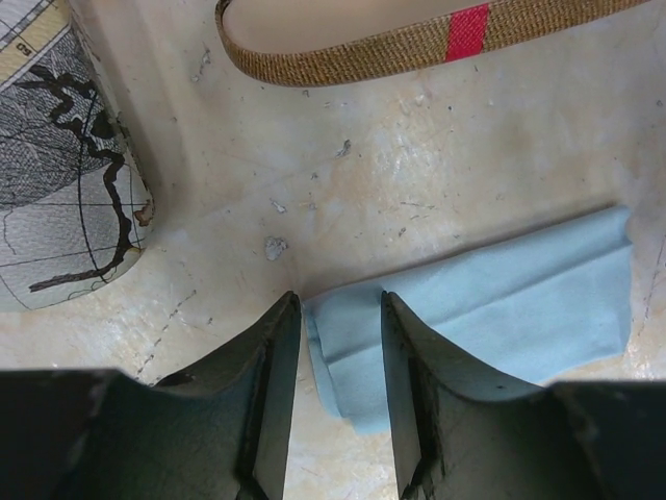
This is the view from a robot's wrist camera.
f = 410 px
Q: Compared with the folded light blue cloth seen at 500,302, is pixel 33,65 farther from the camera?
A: no
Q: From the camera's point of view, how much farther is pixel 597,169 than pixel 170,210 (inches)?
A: 1.0 inches
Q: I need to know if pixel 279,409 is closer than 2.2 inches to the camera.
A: no
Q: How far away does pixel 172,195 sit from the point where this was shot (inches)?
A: 5.4 inches
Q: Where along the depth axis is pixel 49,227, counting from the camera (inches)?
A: 4.0 inches
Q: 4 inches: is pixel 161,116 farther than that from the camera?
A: yes
